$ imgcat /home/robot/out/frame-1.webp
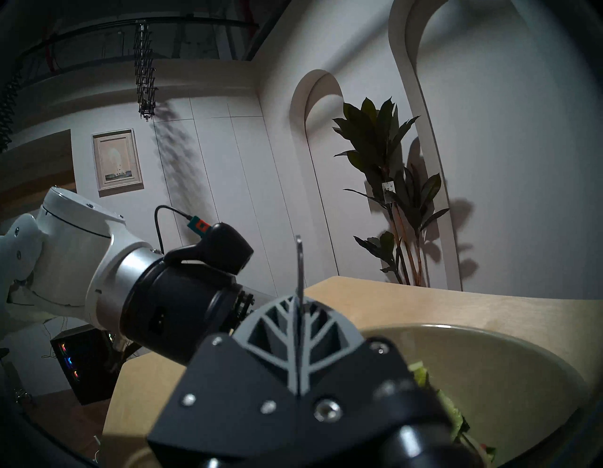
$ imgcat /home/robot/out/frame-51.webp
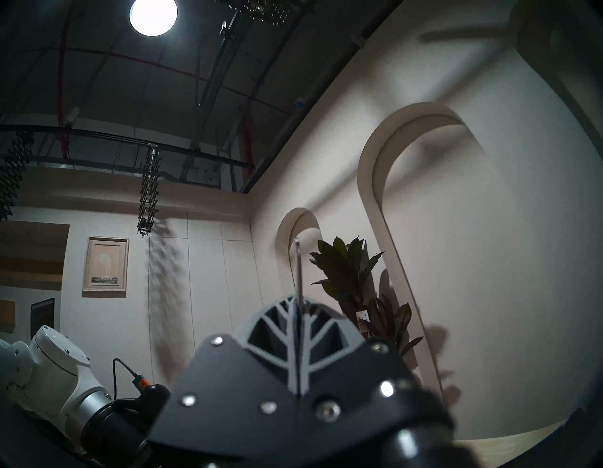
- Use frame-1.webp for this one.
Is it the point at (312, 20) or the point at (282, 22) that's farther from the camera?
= point at (282, 22)
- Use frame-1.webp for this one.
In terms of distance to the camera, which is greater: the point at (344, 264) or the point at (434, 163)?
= point at (344, 264)
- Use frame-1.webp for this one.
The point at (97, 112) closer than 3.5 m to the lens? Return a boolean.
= True
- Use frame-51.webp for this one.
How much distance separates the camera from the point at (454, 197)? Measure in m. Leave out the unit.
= 1.32
